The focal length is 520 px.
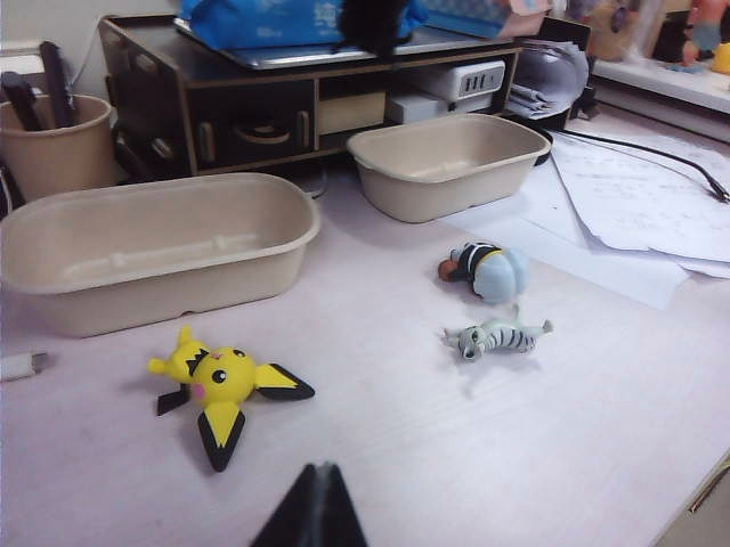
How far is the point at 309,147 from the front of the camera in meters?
0.433

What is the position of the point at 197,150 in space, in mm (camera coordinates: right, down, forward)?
(-127, -89, 375)

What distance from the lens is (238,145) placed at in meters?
0.390

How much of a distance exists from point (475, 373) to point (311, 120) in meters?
0.245

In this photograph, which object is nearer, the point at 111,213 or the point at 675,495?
the point at 675,495

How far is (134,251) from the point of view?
36.3cm

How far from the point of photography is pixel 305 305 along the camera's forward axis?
0.336 meters

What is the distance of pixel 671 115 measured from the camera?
0.687m

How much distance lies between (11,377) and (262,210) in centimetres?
18.5

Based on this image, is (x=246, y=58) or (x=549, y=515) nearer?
(x=549, y=515)

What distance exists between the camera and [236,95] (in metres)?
0.372

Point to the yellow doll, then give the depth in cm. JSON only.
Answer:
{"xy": [221, 381], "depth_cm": 24.8}

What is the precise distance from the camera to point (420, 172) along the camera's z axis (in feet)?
1.671

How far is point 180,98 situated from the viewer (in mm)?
351

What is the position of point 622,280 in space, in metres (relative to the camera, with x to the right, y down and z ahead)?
(0.182, 0.004, 0.383)

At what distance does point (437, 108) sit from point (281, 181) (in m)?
0.222

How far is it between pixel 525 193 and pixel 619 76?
352 millimetres

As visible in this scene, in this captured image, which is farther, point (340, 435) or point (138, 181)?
point (138, 181)
